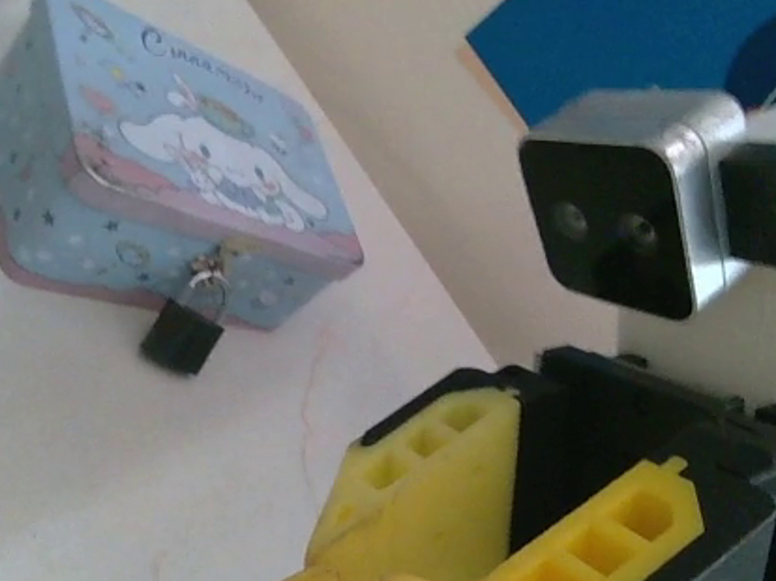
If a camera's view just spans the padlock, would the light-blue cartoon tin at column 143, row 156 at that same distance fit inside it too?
no

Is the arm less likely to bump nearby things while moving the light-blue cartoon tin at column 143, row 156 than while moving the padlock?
no

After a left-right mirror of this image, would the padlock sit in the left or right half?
right

